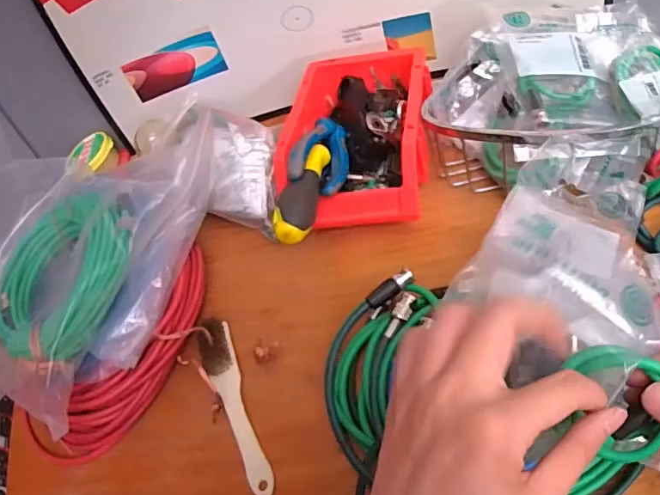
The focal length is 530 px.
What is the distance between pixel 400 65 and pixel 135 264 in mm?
310

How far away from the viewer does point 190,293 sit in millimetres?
468

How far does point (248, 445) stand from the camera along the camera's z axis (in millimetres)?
391

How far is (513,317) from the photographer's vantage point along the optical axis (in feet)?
0.691

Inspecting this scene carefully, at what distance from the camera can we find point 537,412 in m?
0.187

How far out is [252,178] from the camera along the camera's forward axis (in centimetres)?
50.3

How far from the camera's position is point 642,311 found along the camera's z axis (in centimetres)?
23.4

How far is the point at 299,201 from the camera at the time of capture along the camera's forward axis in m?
0.421

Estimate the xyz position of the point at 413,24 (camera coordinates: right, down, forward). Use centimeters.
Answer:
(7.4, -24.0, 52.9)

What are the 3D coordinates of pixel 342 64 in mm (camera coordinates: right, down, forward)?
(4, -185, 520)

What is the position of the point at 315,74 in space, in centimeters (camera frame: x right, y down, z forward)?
(-2.3, -17.4, 52.0)

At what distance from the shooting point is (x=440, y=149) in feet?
1.547

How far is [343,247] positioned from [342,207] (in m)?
0.045

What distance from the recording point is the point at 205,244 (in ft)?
1.740
